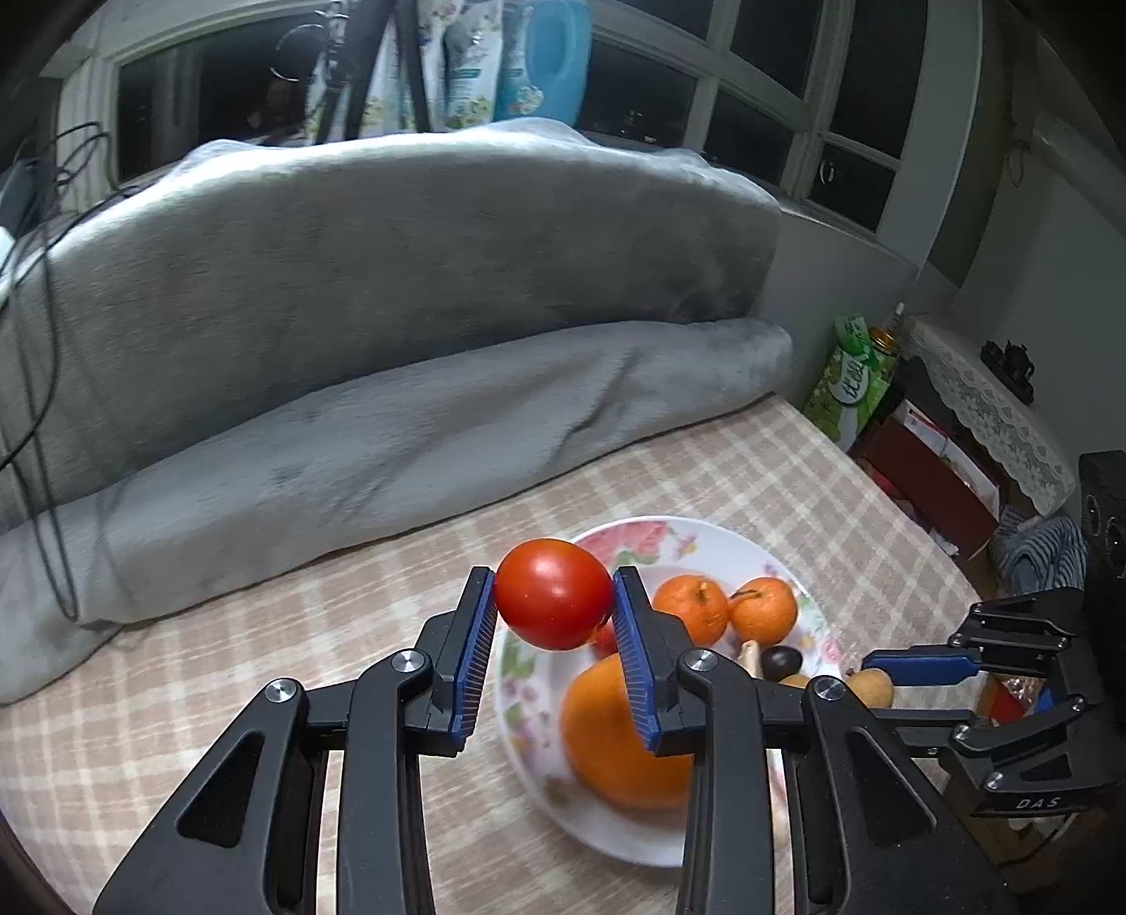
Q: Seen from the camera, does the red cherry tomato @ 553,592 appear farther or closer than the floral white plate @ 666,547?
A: Closer
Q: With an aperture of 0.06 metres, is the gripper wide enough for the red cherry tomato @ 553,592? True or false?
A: True
